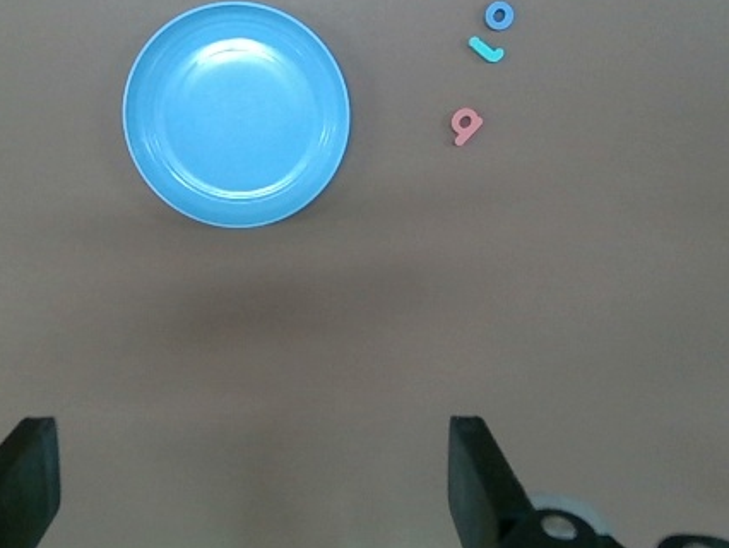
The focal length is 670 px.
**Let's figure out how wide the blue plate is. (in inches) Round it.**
8 in

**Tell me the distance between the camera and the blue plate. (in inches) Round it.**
24 in

